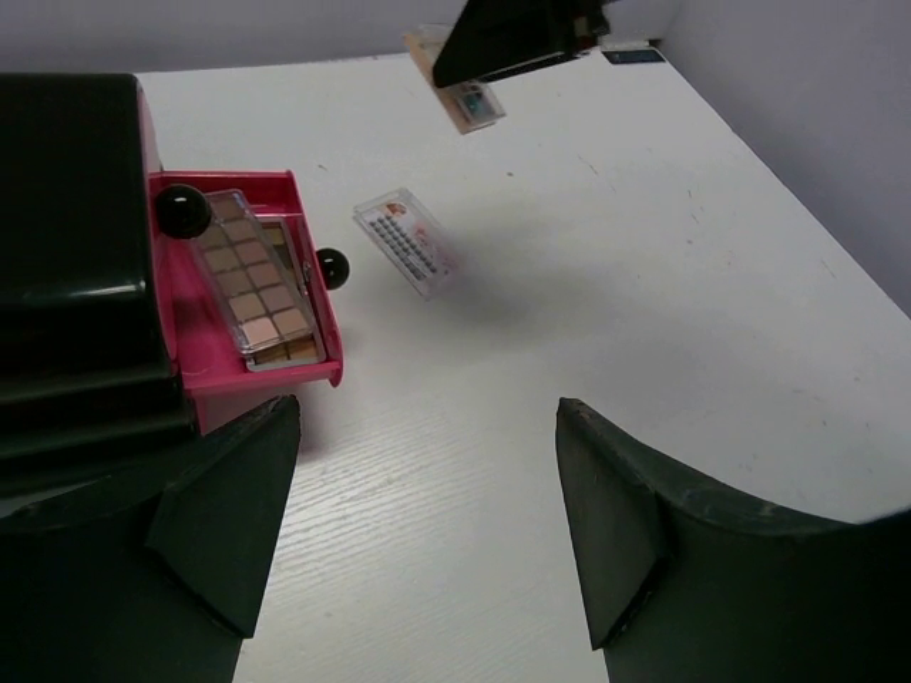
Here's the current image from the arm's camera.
The physical width of the long eyeshadow palette near (266, 313) comes out to 4.9 cm.
From where the picture was taken, the long eyeshadow palette near (266, 313) is about 36.3 cm away.
